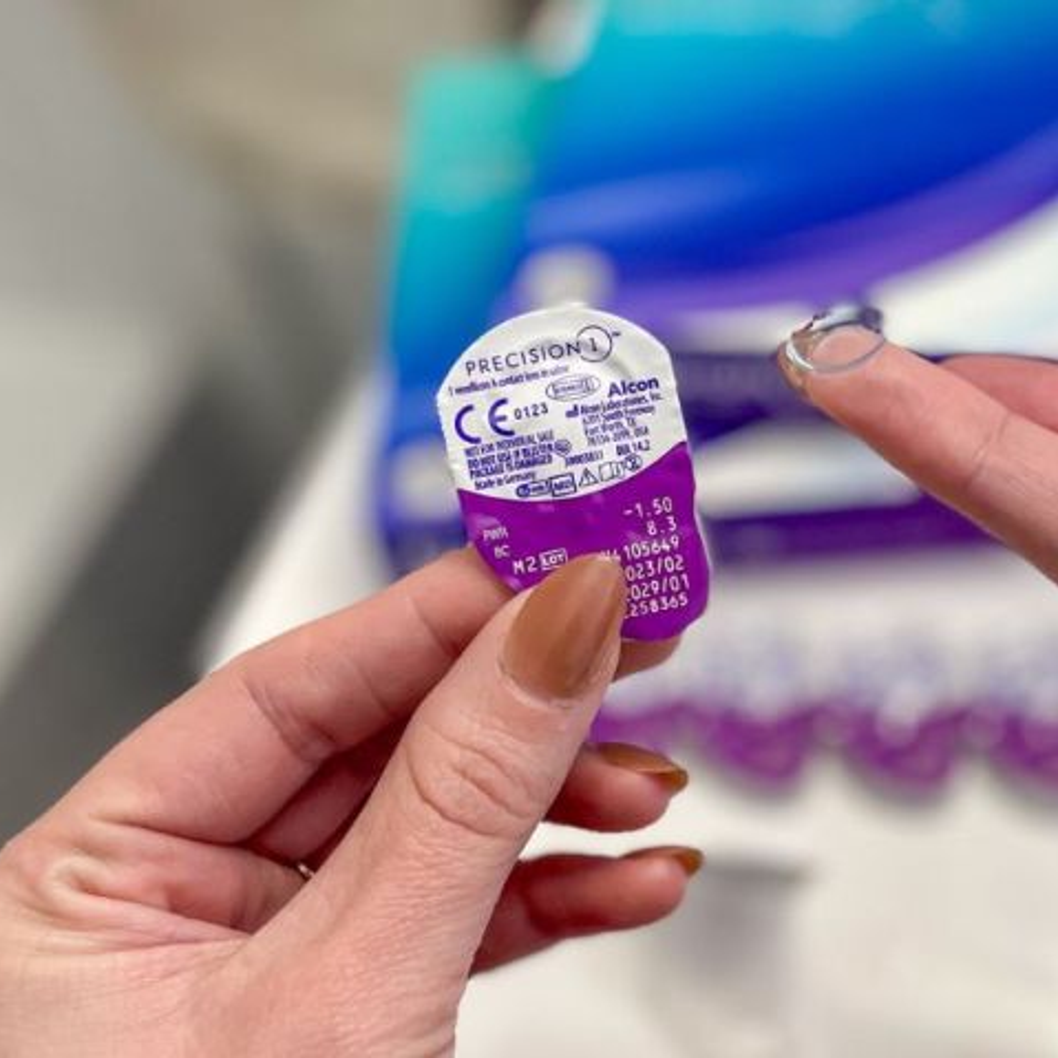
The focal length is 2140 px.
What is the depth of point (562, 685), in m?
0.24
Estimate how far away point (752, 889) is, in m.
0.37
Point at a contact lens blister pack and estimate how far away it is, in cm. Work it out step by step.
Position in the image: (579, 460)
Edge pixels: (495, 328), (681, 628)
Size in the image = sqrt((681 - 495)^2 + (628 - 328)^2) = 353 px
Actual size: about 4.3 cm
Depth = focal length * actual size / size in the image = 2140 * 4.3 / 353 = 26.1 cm
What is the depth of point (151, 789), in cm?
26.8
